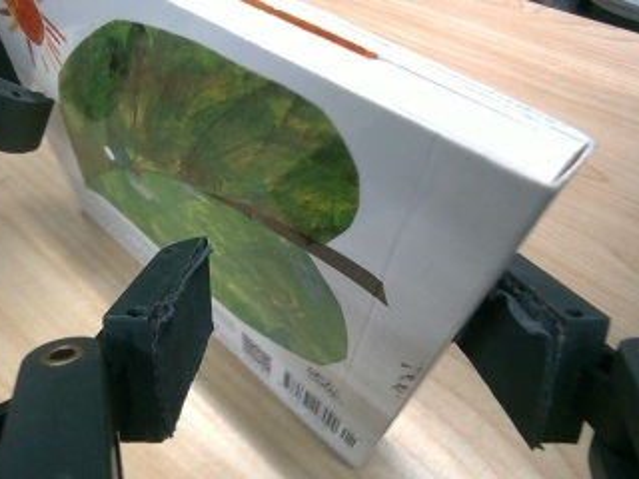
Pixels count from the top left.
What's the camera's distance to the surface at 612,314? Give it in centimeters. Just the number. 19.2
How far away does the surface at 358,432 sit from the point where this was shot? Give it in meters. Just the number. 0.128
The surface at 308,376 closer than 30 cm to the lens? Yes
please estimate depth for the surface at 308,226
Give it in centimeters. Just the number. 8.2
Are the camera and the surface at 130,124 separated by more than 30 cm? No
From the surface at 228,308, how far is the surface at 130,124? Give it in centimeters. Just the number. 6.7
